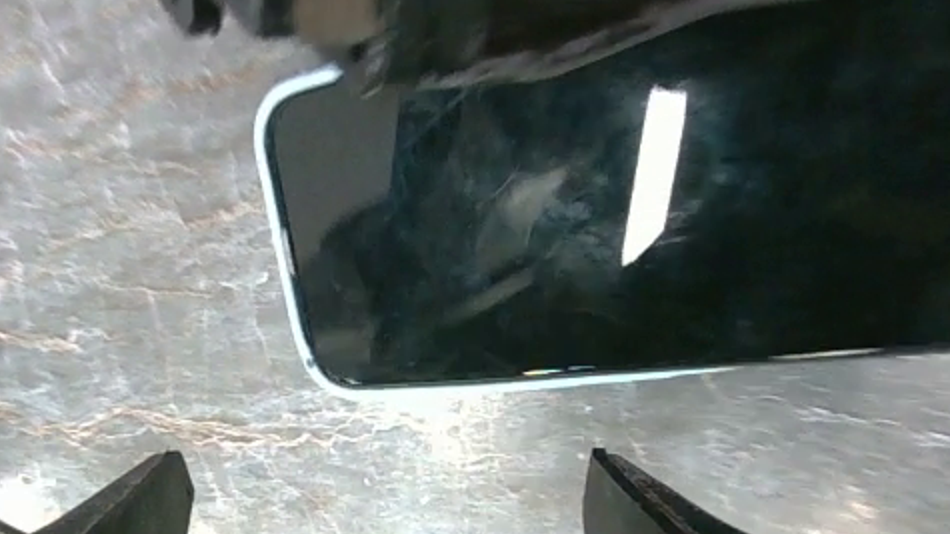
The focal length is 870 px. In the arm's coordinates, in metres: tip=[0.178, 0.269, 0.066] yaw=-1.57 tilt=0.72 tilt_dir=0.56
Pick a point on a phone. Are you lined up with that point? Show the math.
Phone: pixel (739, 197)
Going straight down, the gripper lands at: (496, 382)
Error right in the image ~ 0.049 m
Error up in the image ~ 0.044 m
Image right, in the arm's axes = (cos(yaw), sin(yaw)) = (cos(-1.57), sin(-1.57)) = (0.001, -1.000)
Image up, in the arm's axes = (-sin(yaw), cos(yaw)) = (1.000, 0.001)
Move = error right * image right + error up * image up = 0.049 * (0.001, -1.000) + 0.044 * (1.000, 0.001) = (0.044, -0.049) m
Goal = tip + move = (0.178, 0.269) + (0.044, -0.049) = (0.222, 0.220) m
Length of the move = sqrt(0.044**2 + (-0.049)**2) = 0.066 m
Lined up (within 0.02 m)? 0.066 >= 0.02, so no
